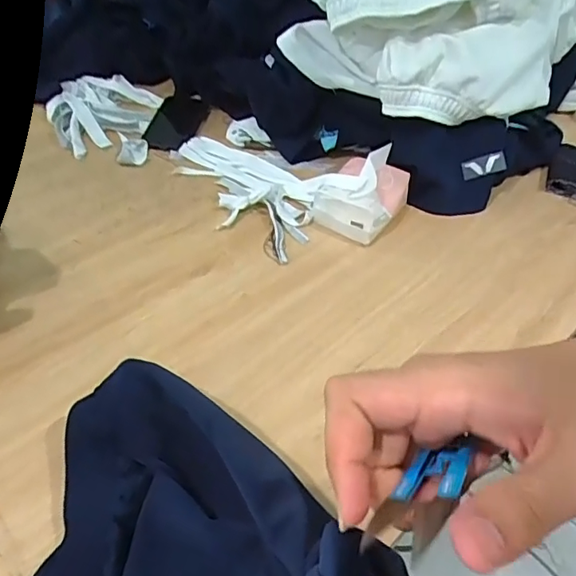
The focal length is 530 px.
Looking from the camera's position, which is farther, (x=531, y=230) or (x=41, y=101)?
(x=41, y=101)

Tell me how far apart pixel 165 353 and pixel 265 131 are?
1.456 ft

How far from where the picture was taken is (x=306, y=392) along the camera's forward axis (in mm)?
532

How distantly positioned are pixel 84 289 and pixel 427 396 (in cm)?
50.3

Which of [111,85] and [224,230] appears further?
[111,85]

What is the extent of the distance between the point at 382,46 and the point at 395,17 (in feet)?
0.14

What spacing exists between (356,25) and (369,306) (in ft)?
1.26

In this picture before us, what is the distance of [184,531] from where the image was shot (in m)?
0.39

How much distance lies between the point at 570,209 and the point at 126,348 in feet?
2.14

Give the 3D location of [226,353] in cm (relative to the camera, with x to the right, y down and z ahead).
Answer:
(-6.6, 7.0, 56.4)

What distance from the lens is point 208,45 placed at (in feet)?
2.83

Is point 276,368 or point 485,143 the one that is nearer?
point 276,368

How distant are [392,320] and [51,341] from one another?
37.3 centimetres

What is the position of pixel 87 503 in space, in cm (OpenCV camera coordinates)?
(-15.9, 17.0, 41.9)

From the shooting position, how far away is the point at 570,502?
186 mm

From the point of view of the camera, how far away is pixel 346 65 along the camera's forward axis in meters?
0.75

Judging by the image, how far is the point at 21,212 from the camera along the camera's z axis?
2.350 ft

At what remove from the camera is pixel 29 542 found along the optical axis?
417 mm

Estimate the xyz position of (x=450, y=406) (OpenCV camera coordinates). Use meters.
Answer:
(0.064, 0.047, 0.209)

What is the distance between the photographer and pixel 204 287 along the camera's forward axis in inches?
24.80

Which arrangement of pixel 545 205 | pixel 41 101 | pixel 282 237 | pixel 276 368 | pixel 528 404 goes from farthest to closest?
pixel 41 101 → pixel 545 205 → pixel 282 237 → pixel 276 368 → pixel 528 404

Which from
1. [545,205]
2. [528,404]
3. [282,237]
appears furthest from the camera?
[545,205]

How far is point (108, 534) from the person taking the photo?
1.301 ft
